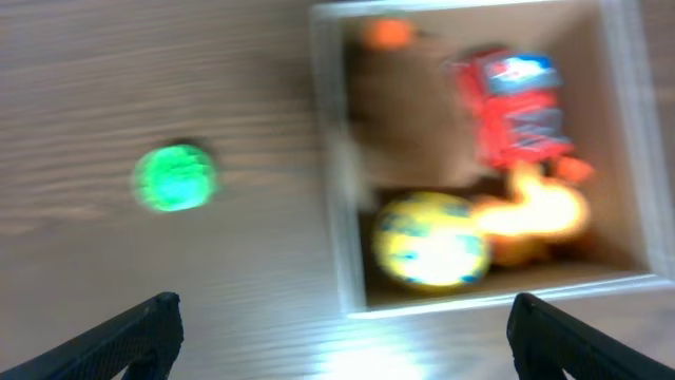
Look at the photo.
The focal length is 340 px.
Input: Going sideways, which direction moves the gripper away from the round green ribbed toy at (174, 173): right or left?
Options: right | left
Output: right
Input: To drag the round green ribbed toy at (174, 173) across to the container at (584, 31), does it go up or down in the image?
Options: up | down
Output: up
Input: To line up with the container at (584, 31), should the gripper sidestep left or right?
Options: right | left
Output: right
